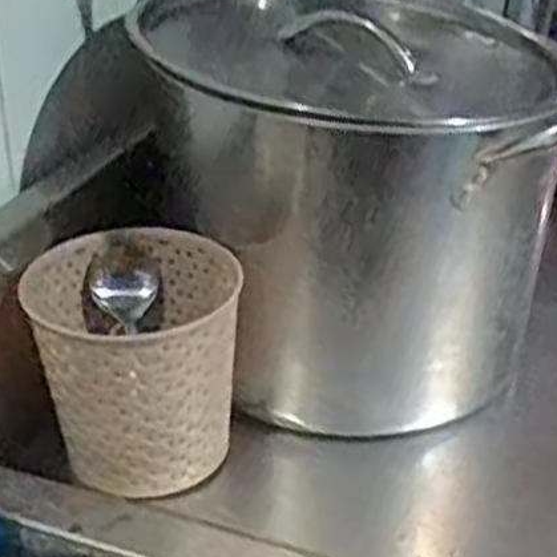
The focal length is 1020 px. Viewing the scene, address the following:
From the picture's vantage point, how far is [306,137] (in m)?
0.662

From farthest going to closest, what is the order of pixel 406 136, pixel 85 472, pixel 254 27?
1. pixel 254 27
2. pixel 85 472
3. pixel 406 136

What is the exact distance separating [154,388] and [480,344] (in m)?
0.257

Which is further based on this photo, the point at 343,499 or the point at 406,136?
the point at 343,499

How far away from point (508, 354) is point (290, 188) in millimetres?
230

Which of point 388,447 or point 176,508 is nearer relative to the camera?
point 176,508

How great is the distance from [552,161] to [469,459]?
24.3 cm

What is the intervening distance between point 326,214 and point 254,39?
202 mm

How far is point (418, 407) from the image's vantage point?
0.751 m

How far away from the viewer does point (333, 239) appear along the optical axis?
0.688 meters

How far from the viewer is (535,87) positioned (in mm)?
792

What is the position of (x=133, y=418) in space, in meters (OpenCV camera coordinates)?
(-0.091, 0.088, 0.639)

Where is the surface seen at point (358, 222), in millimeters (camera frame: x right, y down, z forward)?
(53, -37, 676)

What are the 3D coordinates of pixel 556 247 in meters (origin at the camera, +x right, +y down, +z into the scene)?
(0.311, -0.034, 1.139)

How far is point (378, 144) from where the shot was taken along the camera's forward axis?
25.01 inches

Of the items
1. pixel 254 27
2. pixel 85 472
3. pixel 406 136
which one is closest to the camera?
pixel 406 136

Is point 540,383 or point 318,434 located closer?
point 318,434

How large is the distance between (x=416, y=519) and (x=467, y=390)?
5.23 inches

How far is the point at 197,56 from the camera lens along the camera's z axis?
87.1 cm

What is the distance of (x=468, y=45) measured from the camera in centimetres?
85.7

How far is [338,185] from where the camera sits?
2.186 ft

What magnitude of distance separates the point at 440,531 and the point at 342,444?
110 mm

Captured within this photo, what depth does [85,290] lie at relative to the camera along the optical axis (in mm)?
715
